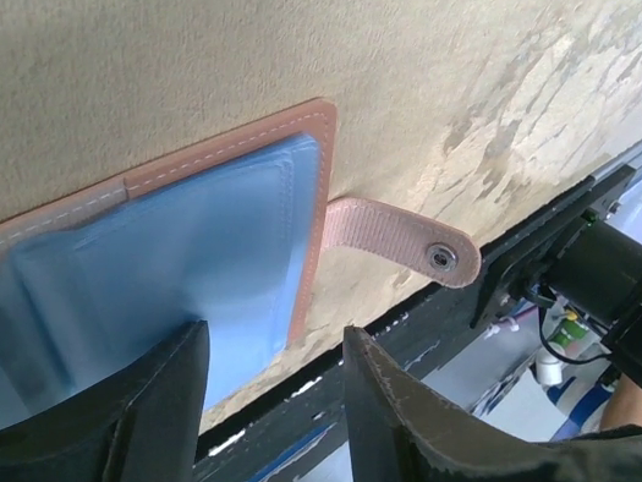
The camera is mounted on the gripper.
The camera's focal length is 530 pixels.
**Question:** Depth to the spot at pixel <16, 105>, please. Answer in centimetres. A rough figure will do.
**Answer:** That's 8 centimetres.

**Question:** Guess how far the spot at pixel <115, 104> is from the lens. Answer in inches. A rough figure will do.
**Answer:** The camera is 4 inches from the spot at pixel <115, 104>.

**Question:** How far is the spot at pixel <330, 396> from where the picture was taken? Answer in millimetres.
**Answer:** Roughly 279 millimetres from the viewpoint.

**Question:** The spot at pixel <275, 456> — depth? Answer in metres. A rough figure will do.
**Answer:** The depth is 0.27 metres.

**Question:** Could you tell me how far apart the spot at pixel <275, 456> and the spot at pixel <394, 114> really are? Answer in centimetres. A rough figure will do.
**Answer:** Estimated: 20 centimetres.

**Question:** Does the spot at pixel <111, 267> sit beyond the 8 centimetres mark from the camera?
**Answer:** Yes

